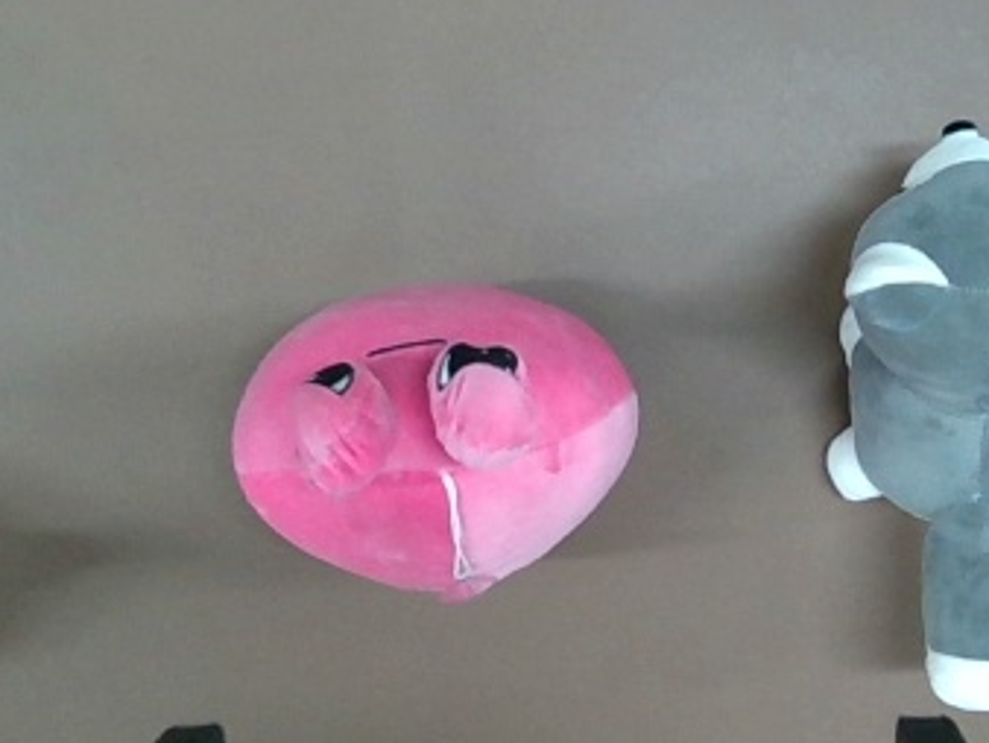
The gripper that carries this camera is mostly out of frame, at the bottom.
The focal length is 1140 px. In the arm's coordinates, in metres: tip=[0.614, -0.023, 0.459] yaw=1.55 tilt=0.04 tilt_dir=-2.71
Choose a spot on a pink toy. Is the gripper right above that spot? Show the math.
Pink toy: at (434, 434)
Going straight down, the gripper lands at: (625, 392)
Offset right in the picture: about -0.077 m
Offset up in the picture: about -0.006 m
Picture right, in the arm's axes = (cos(yaw), sin(yaw)) = (cos(1.55), sin(1.55)) = (0.021, 1.000)
Picture up, in the arm's axes = (-sin(yaw), cos(yaw)) = (-1.000, 0.021)
Move = offset right * picture right + offset up * picture up = -0.077 * (0.021, 1.000) + (-0.006) * (-1.000, 0.021) = (0.004, -0.077) m
Goal = tip + move = (0.614, -0.023) + (0.004, -0.077) = (0.618, -0.100) m
Distance to move = sqrt(0.004^2 + (-0.077)^2) = 0.077 m
Lined up (within 0.02 m)? 0.077 >= 0.02, so no
